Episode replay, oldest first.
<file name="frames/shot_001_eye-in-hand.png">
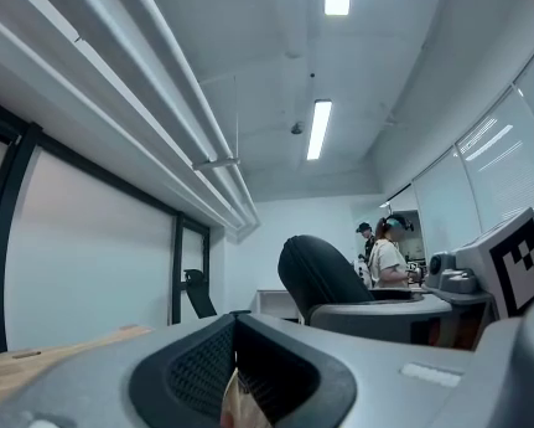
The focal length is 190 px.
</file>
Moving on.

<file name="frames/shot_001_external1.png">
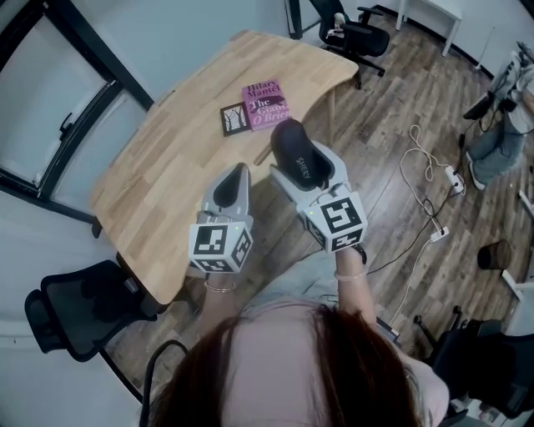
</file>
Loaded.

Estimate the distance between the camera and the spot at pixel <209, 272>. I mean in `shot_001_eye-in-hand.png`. About 2.80 metres
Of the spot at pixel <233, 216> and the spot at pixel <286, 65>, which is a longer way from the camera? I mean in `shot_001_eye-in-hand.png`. The spot at pixel <233, 216>
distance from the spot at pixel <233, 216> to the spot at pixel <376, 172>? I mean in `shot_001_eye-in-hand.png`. About 3.43 metres
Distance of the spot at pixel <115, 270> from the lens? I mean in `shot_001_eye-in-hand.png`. About 1.12 metres
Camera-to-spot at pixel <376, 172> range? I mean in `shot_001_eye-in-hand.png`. About 4.13 metres
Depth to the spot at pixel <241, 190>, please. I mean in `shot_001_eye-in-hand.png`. About 2.23 metres
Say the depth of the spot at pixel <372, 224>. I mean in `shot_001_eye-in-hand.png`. About 3.85 metres
